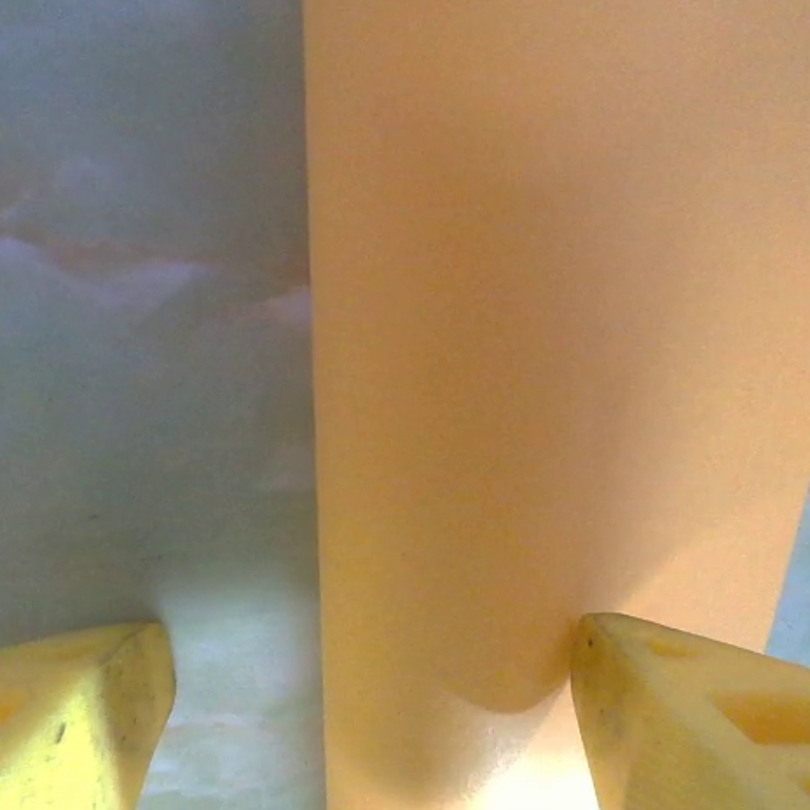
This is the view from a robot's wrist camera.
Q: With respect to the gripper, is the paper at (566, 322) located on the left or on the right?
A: right
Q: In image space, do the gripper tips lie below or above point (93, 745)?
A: above
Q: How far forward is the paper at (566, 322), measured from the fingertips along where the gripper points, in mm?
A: 16 mm
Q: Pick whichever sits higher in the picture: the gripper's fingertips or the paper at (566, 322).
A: the paper at (566, 322)
